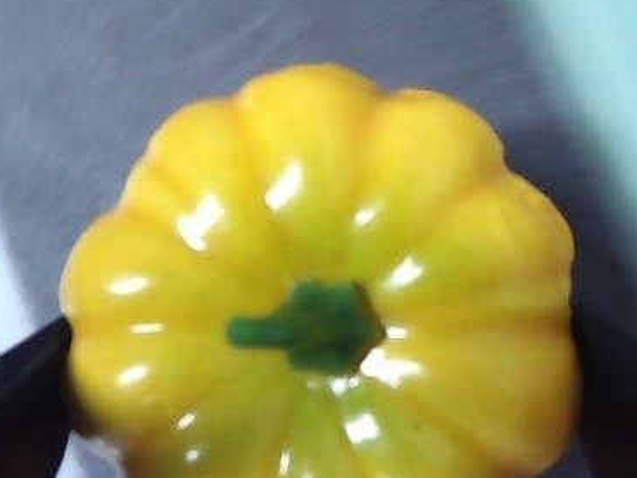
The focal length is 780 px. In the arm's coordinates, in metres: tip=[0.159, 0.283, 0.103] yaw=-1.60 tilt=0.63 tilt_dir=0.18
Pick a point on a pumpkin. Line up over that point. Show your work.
Pumpkin: pixel (323, 318)
Where the gripper would land: (327, 337)
Offset right in the picture ≈ 0.004 m
Offset up in the picture ≈ 0.002 m
Picture right, in the arm's axes = (cos(yaw), sin(yaw)) = (cos(-1.60), sin(-1.60)) = (-0.029, -1.000)
Picture up, in the arm's axes = (-sin(yaw), cos(yaw)) = (1.000, -0.029)
Move = offset right × picture right + offset up × picture up = 0.004 × (-0.029, -1.000) + 0.002 × (1.000, -0.029) = (0.002, -0.004) m
Goal = tip + move = (0.159, 0.283) + (0.002, -0.004) = (0.161, 0.279) m
Length of the move = √(0.002² + (-0.004)²) = 0.004 m
Lined up before the move (within 0.02 m)? 0.004 < 0.02, so yes
